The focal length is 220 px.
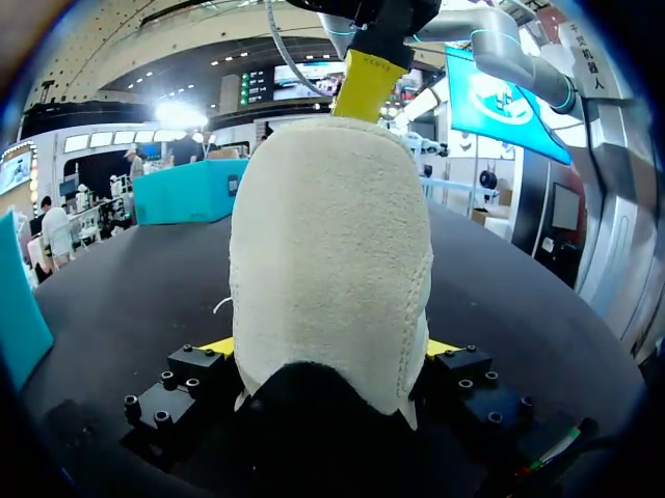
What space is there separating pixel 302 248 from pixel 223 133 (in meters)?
6.79

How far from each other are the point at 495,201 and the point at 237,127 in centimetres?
630.0

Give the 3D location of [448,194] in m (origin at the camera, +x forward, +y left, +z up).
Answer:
(3.845, -2.360, 1.200)

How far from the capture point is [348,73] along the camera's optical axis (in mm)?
69

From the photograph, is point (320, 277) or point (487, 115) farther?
point (487, 115)

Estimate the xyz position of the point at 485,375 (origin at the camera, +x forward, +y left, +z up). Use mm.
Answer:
(64, -65, -51)

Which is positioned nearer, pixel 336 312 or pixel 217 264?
pixel 336 312

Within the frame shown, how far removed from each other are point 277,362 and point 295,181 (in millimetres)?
59

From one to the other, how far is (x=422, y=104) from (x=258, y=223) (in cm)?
601.2

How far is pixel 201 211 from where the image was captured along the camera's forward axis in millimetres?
425

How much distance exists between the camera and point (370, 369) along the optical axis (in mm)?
64

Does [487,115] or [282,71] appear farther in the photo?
[282,71]

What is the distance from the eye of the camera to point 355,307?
0.06 m

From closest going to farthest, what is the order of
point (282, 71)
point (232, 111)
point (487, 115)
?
1. point (487, 115)
2. point (282, 71)
3. point (232, 111)

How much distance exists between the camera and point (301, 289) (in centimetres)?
6.5

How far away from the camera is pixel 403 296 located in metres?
0.06

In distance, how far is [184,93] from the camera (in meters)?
3.68

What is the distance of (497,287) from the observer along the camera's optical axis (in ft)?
0.66

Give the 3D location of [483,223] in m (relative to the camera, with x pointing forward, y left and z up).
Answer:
(1.641, -1.396, 0.281)

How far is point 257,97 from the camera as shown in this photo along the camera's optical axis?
453.8cm

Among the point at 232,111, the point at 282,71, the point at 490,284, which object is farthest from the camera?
the point at 232,111

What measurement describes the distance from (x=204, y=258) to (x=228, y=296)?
11.1cm

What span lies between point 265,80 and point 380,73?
650.0 cm
